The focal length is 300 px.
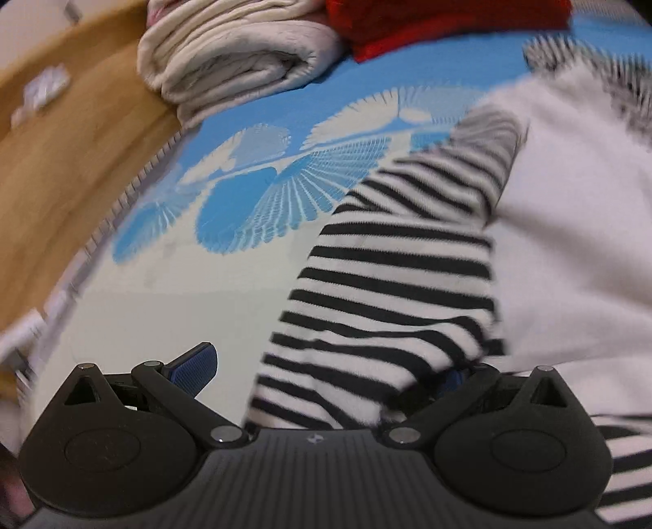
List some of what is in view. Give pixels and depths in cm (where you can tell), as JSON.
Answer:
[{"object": "striped sleeve", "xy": [390, 293]}, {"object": "folded cream cloth", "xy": [236, 60], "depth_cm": 60.5}, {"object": "wooden floor", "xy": [62, 163]}]

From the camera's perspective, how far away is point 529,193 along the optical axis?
150mm

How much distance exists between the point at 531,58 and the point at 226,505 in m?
0.526

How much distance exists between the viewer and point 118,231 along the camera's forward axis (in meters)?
0.565

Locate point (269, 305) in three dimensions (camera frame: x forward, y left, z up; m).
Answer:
(0.233, 0.038, -0.025)

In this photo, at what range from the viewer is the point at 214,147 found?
568mm

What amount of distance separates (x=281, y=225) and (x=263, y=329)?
11.1 centimetres

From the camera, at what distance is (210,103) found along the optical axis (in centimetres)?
73.7

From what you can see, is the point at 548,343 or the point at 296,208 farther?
the point at 296,208

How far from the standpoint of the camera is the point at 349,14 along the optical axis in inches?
18.45

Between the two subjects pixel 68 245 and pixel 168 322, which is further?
pixel 68 245

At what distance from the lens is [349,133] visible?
35.1 cm

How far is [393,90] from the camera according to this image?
390 millimetres

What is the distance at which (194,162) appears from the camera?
1.885 ft

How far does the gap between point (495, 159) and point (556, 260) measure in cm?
8.5

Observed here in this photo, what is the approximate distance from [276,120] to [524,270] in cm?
50.7

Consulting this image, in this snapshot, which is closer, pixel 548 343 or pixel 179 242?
pixel 548 343

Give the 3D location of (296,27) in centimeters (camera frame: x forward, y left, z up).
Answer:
(51.4, 4.9, 54.9)
